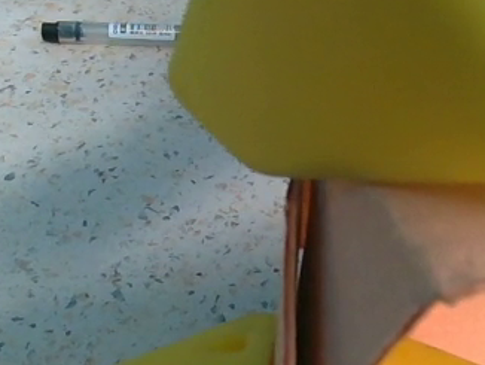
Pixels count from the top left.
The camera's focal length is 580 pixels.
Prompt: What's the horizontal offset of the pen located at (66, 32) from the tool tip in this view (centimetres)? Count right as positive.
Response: -9.3

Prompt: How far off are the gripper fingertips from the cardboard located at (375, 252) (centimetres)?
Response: 5.0

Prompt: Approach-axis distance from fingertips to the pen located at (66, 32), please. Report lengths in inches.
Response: 6.1

